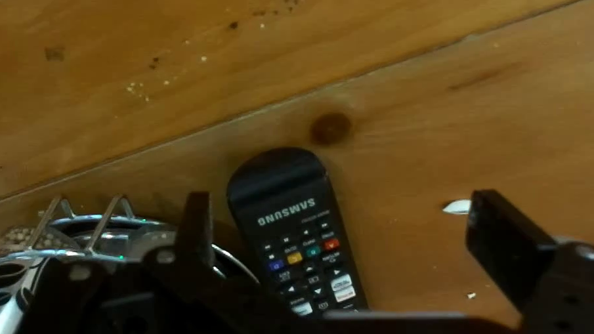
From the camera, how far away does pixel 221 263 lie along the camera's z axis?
24.2 centimetres

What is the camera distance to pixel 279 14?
0.555 ft

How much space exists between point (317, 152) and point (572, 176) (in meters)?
0.111

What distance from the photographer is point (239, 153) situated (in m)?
0.214

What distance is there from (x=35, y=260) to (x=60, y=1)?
0.116m

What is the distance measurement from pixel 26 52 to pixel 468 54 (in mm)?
169

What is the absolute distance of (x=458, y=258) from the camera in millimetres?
263

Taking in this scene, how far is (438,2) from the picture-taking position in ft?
0.549

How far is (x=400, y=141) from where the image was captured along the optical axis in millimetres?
209

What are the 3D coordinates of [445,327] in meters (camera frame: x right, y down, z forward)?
(0.028, 0.031, 0.097)

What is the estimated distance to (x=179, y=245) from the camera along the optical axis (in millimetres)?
121

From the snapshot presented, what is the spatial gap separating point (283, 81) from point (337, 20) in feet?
0.105

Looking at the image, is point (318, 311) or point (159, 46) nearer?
point (159, 46)

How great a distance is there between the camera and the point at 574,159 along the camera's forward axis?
0.708 ft

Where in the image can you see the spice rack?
(108, 226)

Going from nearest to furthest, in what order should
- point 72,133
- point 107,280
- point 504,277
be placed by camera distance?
point 107,280, point 504,277, point 72,133

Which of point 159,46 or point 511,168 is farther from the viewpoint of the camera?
point 511,168

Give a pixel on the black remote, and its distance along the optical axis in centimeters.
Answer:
[297,226], 21.5 centimeters

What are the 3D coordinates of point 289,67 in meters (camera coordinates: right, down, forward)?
(-0.003, -0.038, 0.184)
